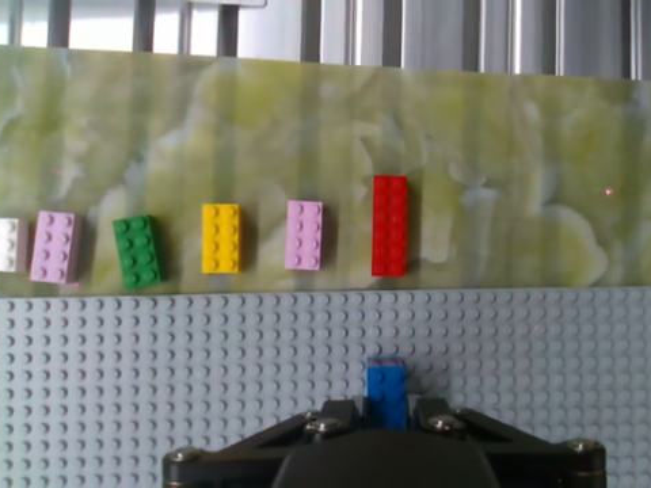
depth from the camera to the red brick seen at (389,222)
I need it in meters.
0.282m

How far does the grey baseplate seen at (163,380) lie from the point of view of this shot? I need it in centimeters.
28.0cm

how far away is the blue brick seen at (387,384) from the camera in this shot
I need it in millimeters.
257mm

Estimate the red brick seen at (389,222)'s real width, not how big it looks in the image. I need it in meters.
0.016m

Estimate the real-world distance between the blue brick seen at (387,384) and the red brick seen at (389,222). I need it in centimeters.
7.3cm

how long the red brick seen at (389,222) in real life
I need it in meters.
0.046m

